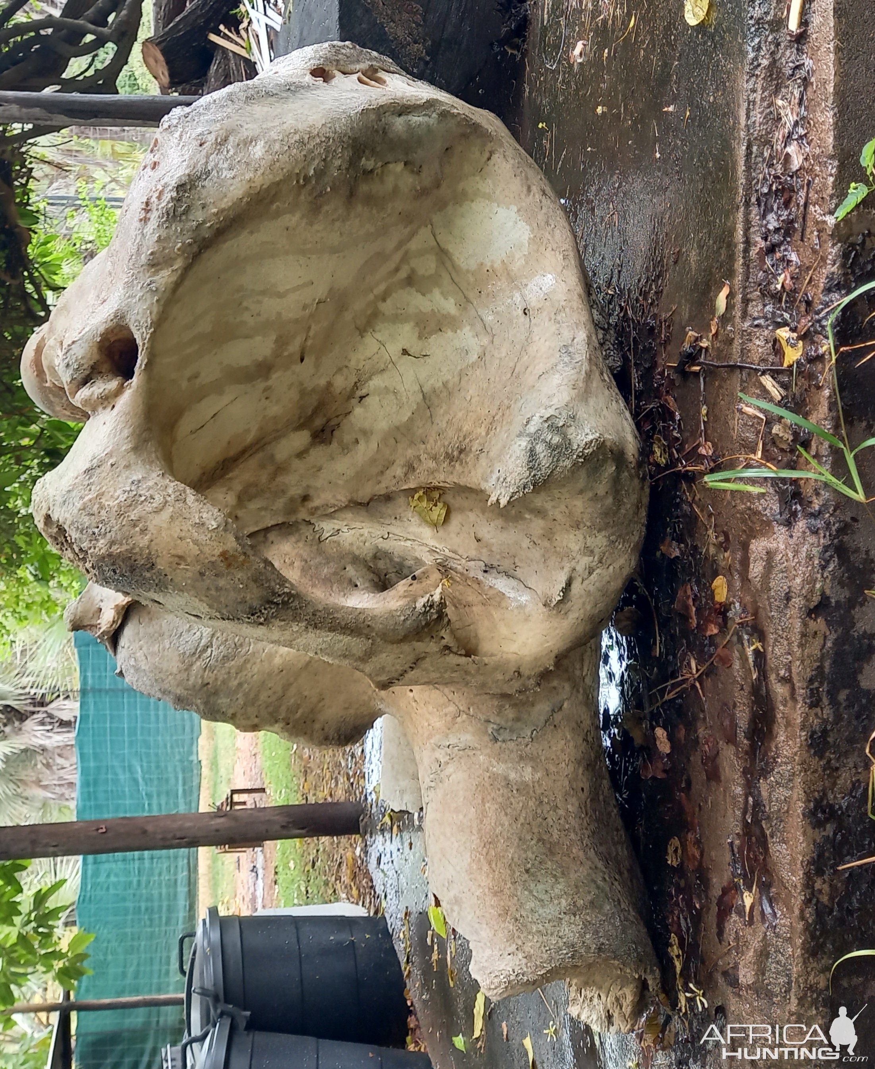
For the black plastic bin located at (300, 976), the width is 1.2 feet.
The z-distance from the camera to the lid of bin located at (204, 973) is 14.6 feet.
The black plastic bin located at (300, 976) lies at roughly 15.0 feet from the camera.
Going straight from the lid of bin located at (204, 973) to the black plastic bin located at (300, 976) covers 1.0 feet.
